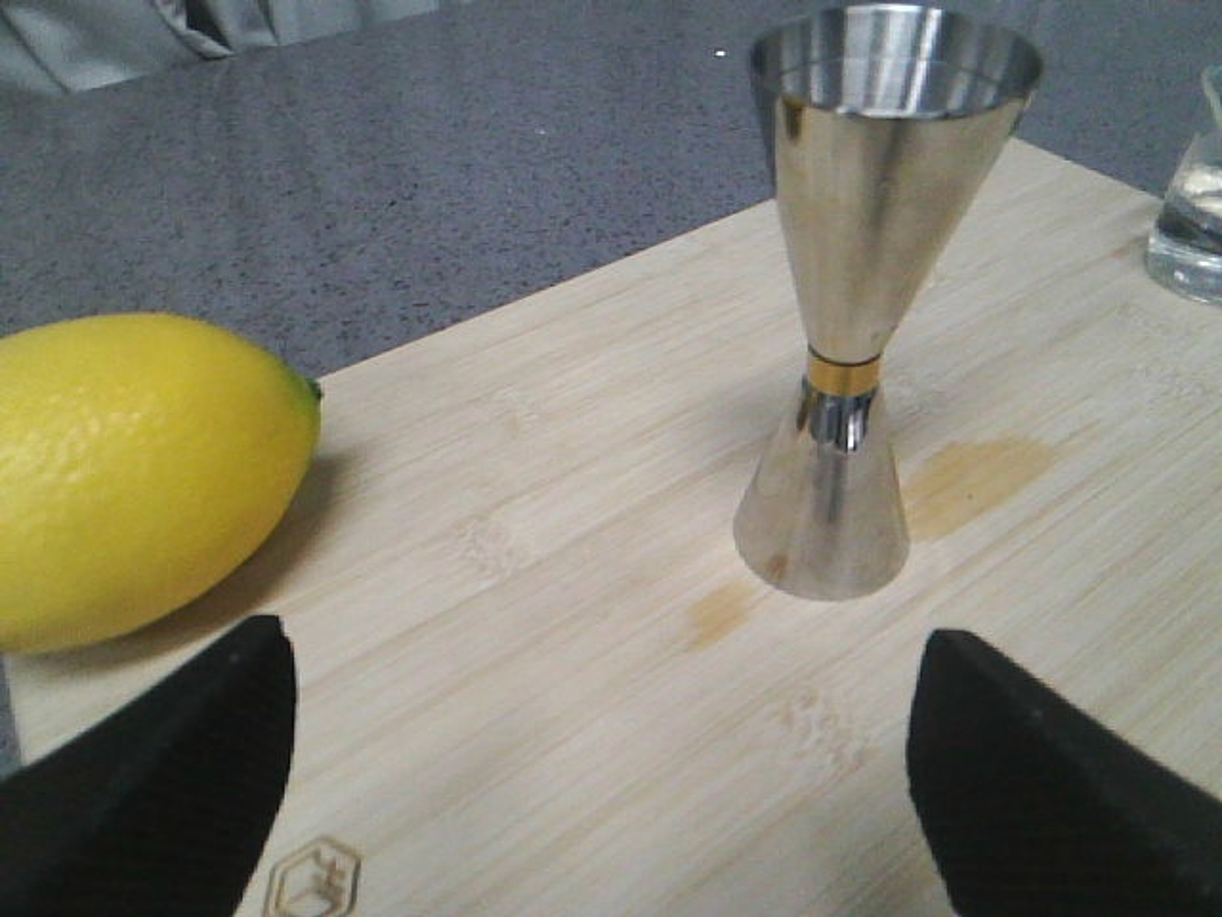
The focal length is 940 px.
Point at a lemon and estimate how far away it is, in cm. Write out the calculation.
Location: (159, 438)
Opposite edges: (159, 314), (159, 616)
Span in the image = 616 - 314 = 302 px
Physical span ≈ 6.3 cm
Distance from the camera = focal length · physical span / span in the image = 940 · 6.3 / 302 = 19.6 cm
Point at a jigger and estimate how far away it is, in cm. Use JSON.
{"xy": [898, 186], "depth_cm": 14.9}
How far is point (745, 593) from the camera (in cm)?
21.6
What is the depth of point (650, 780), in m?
0.179
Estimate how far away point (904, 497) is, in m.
0.241
